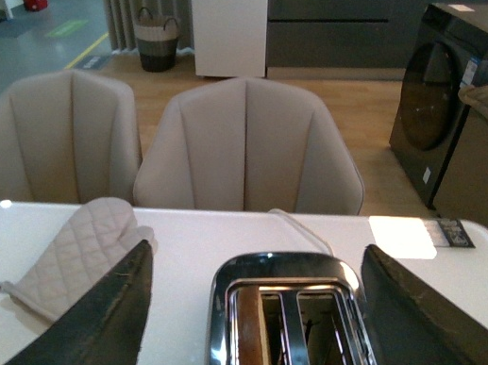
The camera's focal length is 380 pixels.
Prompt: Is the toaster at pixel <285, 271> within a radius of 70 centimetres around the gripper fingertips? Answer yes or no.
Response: yes

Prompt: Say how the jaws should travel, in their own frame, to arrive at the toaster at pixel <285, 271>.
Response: right by 4.9 centimetres / down by 20.9 centimetres / forward by 20.3 centimetres

